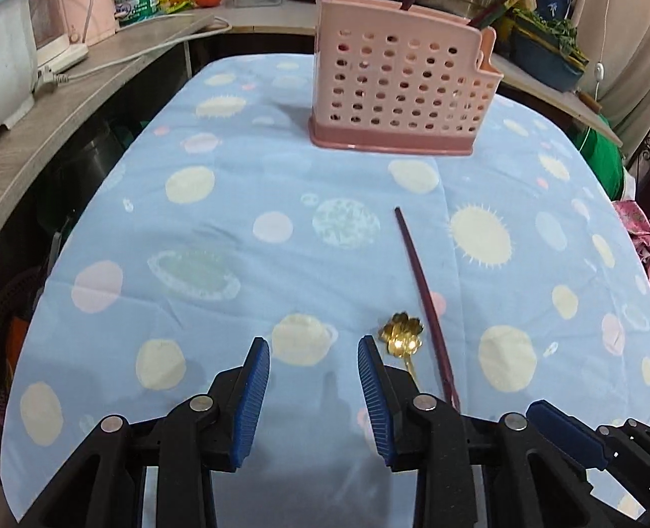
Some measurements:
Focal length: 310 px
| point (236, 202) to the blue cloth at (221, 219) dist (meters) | 0.020 |
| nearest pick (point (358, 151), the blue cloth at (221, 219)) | blue cloth at (221, 219) |
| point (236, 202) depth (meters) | 0.239 |
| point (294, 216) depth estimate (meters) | 0.236 |
